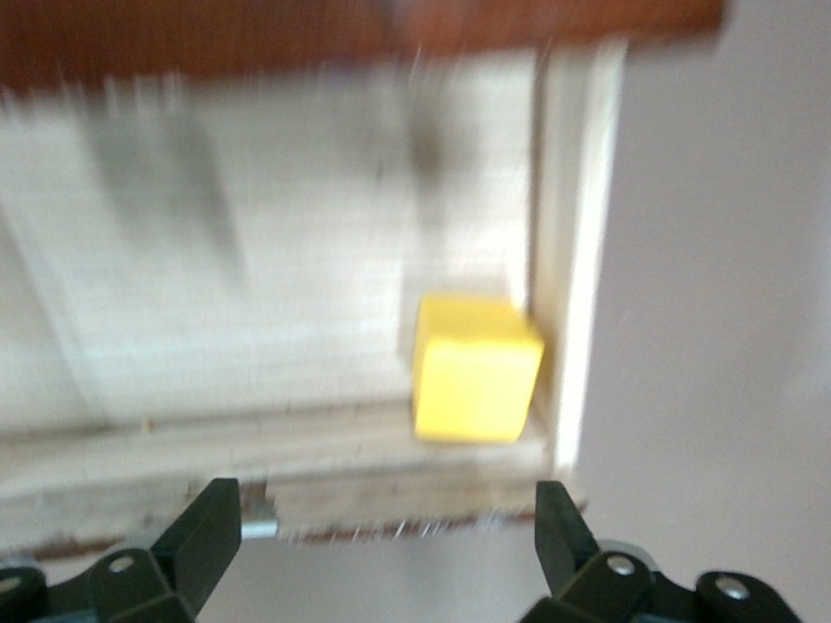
How far forward must the end effector still travel before its fingertips draw level with the small bright yellow cube? A rough figure will do. Say it as you would aloud.
Seven centimetres.
What's the lateral misalignment of the small bright yellow cube relative to the jaws? A rough figure will do. Say it as you would aloud.
Right: four centimetres.
To get the small bright yellow cube straight ahead of the gripper, up or down in its camera view?
Up.
